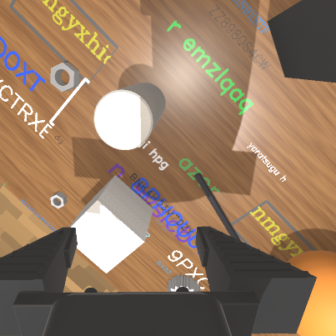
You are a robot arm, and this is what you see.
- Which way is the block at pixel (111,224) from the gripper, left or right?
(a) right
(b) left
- b
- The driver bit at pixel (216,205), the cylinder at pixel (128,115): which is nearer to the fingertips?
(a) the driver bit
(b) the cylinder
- b
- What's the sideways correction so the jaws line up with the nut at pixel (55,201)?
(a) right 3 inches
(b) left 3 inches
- b
